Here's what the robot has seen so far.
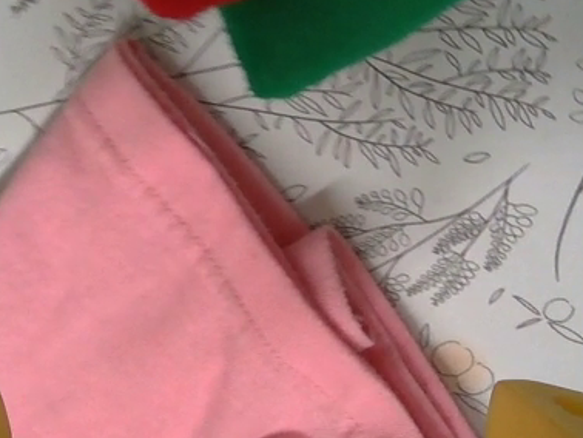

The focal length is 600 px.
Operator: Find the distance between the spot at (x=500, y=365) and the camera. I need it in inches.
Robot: Somewhere near 6.5 inches.
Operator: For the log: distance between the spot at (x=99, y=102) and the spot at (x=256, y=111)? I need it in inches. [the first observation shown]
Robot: I'd say 1.6 inches.
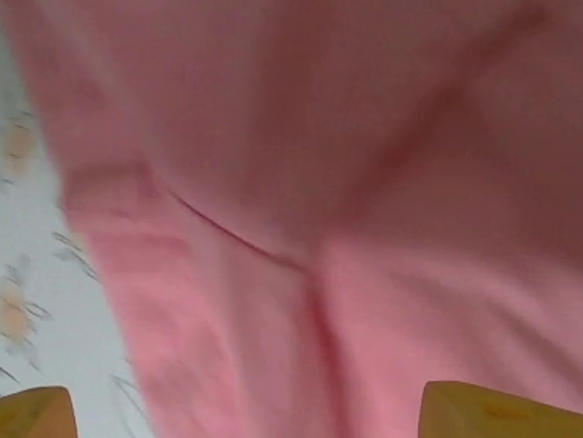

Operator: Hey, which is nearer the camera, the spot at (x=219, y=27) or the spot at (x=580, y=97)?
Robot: The spot at (x=580, y=97), it seems.
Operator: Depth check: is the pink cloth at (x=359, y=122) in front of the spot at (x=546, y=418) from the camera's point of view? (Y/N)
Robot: N
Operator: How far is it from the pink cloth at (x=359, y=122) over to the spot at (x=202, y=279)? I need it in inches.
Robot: Just about 2.3 inches.
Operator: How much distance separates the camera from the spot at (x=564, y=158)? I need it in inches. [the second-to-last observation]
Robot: Looks like 5.8 inches.
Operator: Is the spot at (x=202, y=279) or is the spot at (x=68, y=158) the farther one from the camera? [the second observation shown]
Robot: That would be the spot at (x=68, y=158).
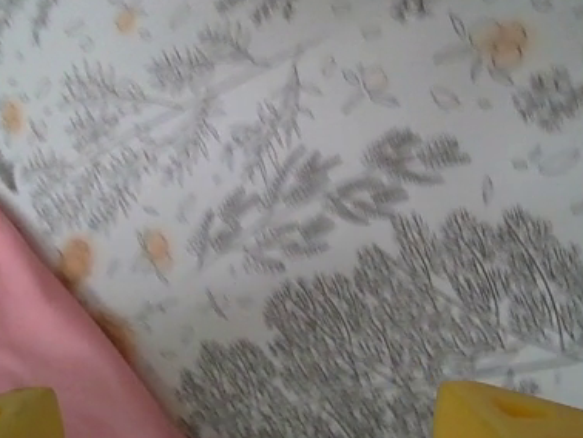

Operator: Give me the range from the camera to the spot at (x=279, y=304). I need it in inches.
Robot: Roughly 8.6 inches from the viewpoint.
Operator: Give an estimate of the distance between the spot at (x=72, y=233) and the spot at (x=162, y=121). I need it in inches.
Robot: Around 2.6 inches.
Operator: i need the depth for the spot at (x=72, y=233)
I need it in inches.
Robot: Looks like 10.2 inches.
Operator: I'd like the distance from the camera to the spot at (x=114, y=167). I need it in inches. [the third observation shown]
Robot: It's roughly 9.8 inches from the lens.
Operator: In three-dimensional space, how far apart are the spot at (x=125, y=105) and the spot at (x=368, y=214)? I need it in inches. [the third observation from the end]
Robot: Around 2.7 inches.
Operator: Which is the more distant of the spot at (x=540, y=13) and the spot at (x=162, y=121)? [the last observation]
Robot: That would be the spot at (x=162, y=121).
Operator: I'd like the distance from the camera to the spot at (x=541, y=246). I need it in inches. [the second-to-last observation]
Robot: 5.3 inches or so.
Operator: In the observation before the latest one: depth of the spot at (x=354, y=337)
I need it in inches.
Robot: Around 5.7 inches.
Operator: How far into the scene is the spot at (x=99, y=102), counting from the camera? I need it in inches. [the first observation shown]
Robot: Approximately 6.0 inches.
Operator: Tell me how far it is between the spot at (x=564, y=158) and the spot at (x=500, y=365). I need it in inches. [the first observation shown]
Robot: Just about 2.2 inches.
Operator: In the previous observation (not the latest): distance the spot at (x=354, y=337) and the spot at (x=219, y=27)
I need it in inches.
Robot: Looks like 3.5 inches.
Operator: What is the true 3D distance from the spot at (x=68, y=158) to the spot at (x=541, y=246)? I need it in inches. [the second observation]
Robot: Just about 5.4 inches.
